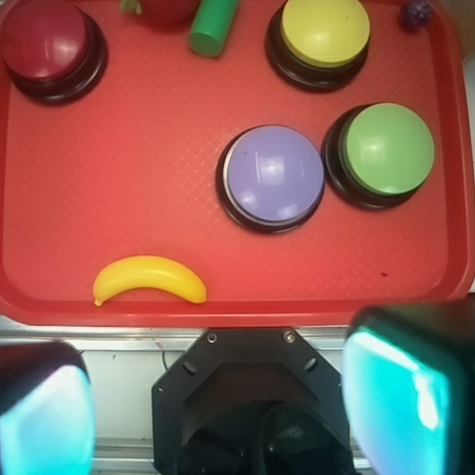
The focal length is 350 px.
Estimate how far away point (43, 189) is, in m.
0.28
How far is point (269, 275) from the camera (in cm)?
28.2
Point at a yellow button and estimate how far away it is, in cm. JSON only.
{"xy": [325, 26], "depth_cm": 25.6}
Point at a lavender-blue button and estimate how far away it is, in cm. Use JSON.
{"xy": [273, 176], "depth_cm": 25.0}
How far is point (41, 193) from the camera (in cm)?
27.9
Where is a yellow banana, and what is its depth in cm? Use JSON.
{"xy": [150, 281], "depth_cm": 25.8}
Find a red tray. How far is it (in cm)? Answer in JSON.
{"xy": [133, 211], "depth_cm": 28.1}
